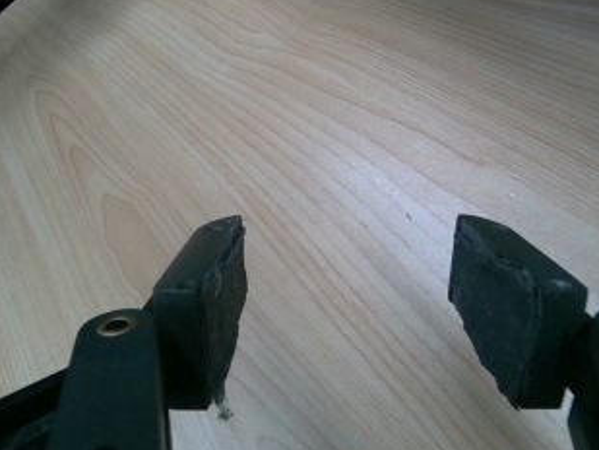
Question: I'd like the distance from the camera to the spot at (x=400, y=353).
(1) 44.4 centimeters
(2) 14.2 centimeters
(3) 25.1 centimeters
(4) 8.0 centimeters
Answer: (2) 14.2 centimeters

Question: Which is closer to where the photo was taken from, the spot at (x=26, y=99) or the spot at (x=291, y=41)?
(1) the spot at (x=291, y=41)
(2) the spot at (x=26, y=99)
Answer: (1) the spot at (x=291, y=41)

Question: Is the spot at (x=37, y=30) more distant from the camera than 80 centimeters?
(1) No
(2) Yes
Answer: (1) No

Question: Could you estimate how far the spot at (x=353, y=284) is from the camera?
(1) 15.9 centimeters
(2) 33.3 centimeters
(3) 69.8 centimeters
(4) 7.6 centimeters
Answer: (1) 15.9 centimeters

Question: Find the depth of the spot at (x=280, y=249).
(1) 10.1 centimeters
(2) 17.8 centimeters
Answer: (2) 17.8 centimeters

